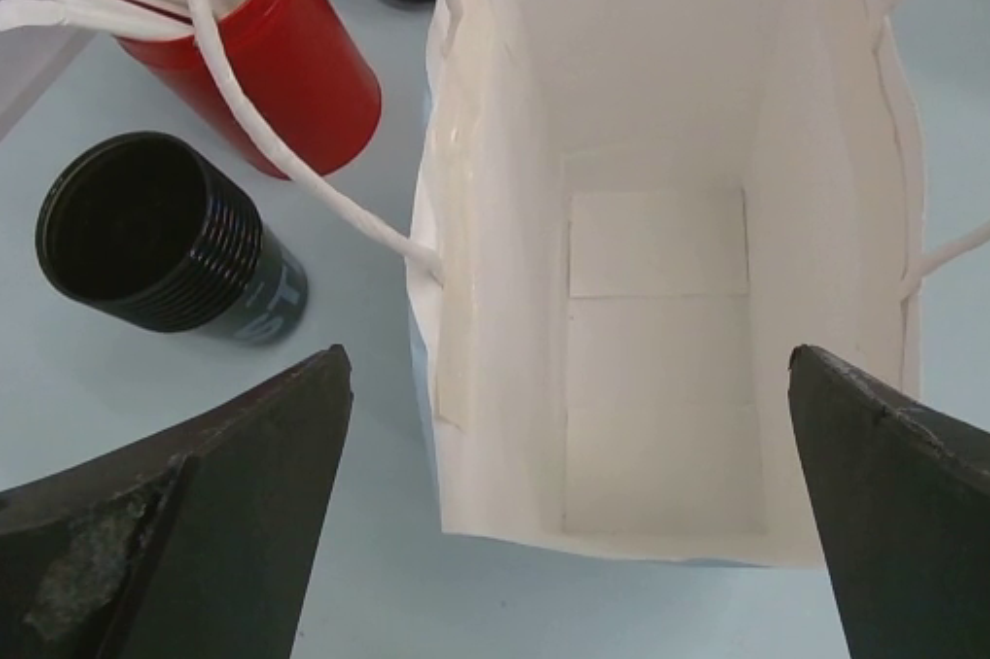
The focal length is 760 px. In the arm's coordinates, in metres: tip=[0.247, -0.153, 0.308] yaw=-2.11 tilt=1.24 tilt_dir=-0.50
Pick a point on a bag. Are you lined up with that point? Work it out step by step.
Bag: at (670, 185)
Spot straight below the gripper: (630, 493)
Offset right in the picture ~ 0.031 m
Offset up in the picture ~ 0.188 m
Picture right, in the arm's axes = (cos(yaw), sin(yaw)) = (cos(-2.11), sin(-2.11)) = (-0.513, -0.858)
Picture up, in the arm's axes = (-sin(yaw), cos(yaw)) = (0.858, -0.513)
Move = offset right * picture right + offset up * picture up = 0.031 * (-0.513, -0.858) + 0.188 * (0.858, -0.513) = (0.145, -0.123) m
Goal = tip + move = (0.247, -0.153) + (0.145, -0.123) = (0.392, -0.276) m
Distance to move = sqrt(0.145**2 + (-0.123)**2) = 0.190 m
Lined up (within 0.02 m)? 0.190 >= 0.02, so no
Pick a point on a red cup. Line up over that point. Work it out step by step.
Red cup: at (302, 70)
Spot straight below the gripper: (630, 493)
Offset right in the picture ~ -0.173 m
Offset up in the picture ~ 0.225 m
Picture right, in the arm's axes = (cos(yaw), sin(yaw)) = (cos(-2.11), sin(-2.11)) = (-0.513, -0.858)
Picture up, in the arm's axes = (-sin(yaw), cos(yaw)) = (0.858, -0.513)
Move = offset right * picture right + offset up * picture up = -0.173 * (-0.513, -0.858) + 0.225 * (0.858, -0.513) = (0.282, 0.033) m
Goal = tip + move = (0.247, -0.153) + (0.282, 0.033) = (0.529, -0.120) m
Distance to move = sqrt(0.282**2 + 0.033**2) = 0.284 m
Lined up before moving (within 0.02 m)? 0.284 >= 0.02, so no
